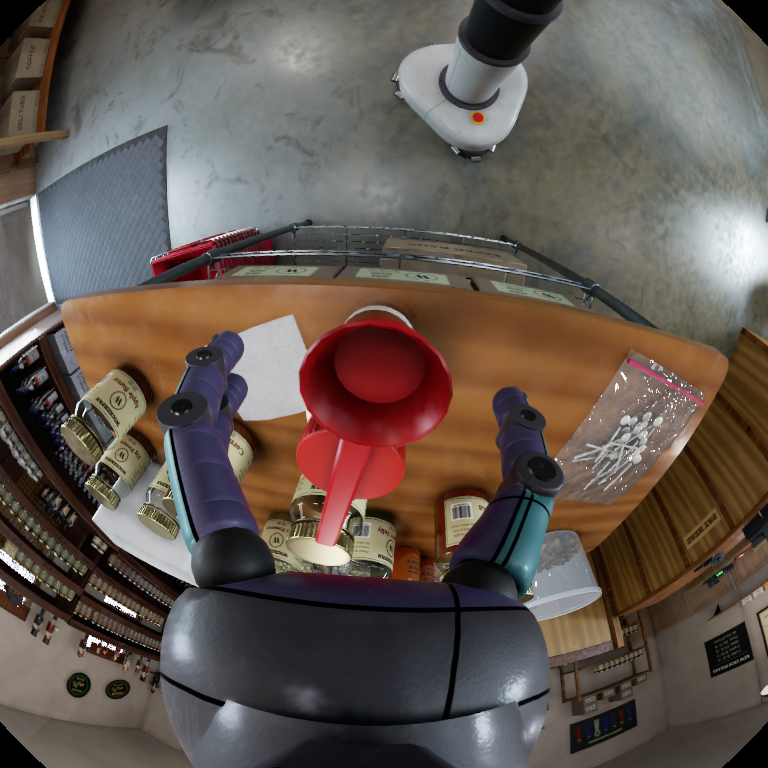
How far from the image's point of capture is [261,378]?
11.53 inches

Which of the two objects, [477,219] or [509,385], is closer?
[509,385]

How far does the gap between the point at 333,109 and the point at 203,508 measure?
4.422ft

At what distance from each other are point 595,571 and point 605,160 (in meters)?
3.488

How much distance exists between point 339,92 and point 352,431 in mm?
1327

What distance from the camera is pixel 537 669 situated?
0.077 feet

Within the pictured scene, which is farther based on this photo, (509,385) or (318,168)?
(318,168)

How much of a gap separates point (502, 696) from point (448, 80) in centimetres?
103.1

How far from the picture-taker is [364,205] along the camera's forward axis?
3.501ft

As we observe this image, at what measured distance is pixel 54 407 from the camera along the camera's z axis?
1.228 meters

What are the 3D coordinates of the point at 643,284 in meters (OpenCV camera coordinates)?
(1.268, -0.486, 1.074)

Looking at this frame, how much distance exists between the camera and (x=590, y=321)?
0.228 metres

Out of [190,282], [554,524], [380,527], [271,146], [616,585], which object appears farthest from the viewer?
[616,585]

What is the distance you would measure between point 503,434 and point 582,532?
0.538 m

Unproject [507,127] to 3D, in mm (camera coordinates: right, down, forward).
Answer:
(375, -780, 654)

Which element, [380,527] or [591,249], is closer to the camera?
[380,527]

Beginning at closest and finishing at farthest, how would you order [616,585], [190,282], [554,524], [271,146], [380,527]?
[190,282] < [380,527] < [554,524] < [271,146] < [616,585]

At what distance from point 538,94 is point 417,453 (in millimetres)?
1380

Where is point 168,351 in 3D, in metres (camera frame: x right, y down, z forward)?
(-0.240, -0.036, 0.285)

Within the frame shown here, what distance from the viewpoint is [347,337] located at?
0.114 meters

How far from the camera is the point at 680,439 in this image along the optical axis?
0.295 meters

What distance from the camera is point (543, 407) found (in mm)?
284

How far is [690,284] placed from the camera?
1.003m
